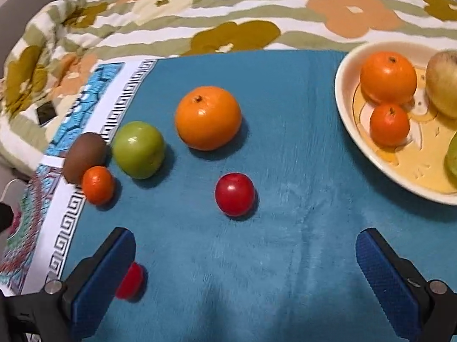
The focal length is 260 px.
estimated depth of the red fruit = 192 millimetres
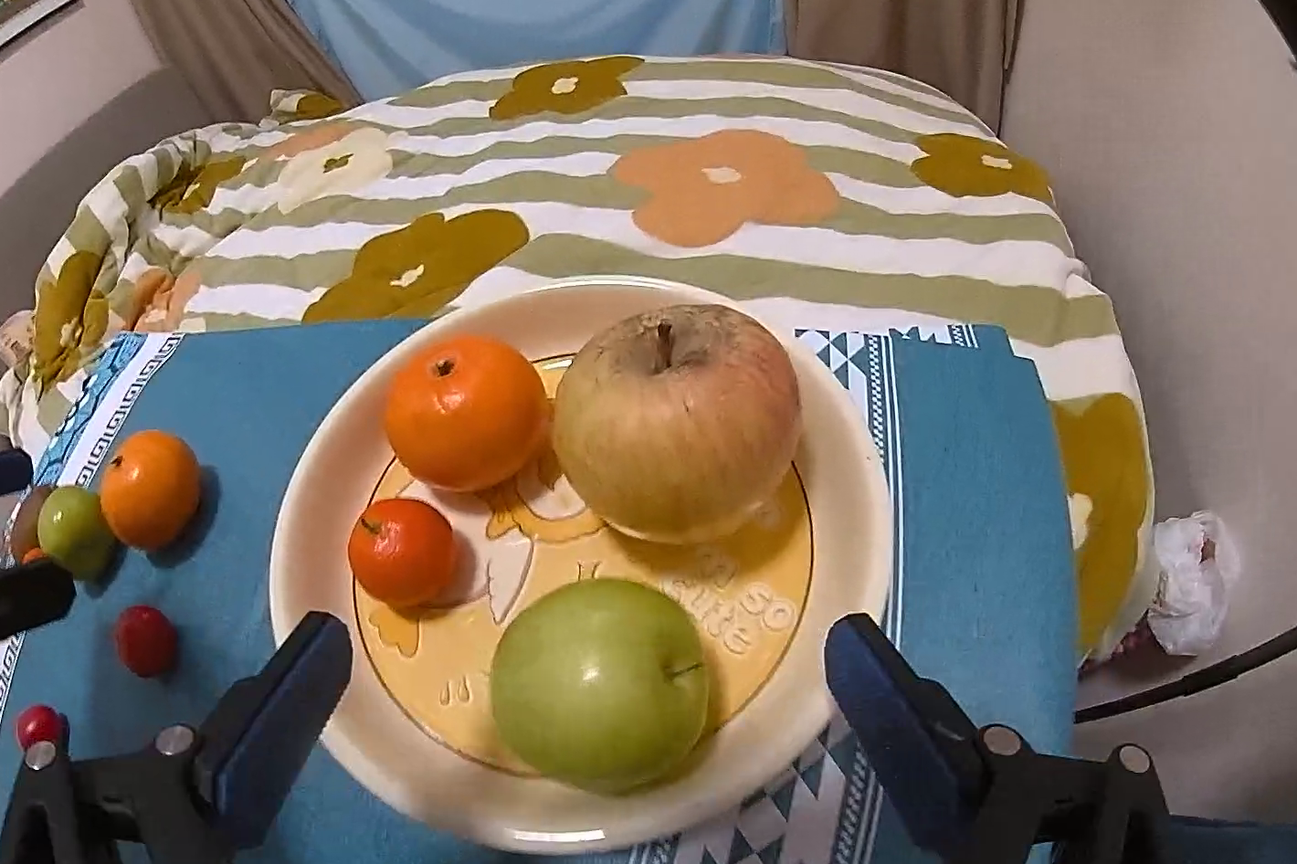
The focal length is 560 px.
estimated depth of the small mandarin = 163 millimetres
